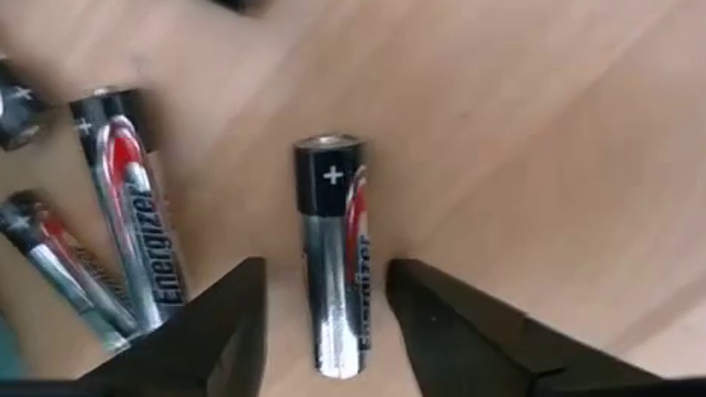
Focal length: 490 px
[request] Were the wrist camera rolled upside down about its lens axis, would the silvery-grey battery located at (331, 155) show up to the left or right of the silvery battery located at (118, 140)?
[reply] Left.
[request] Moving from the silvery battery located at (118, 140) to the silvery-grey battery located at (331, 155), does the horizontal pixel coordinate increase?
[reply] Yes.
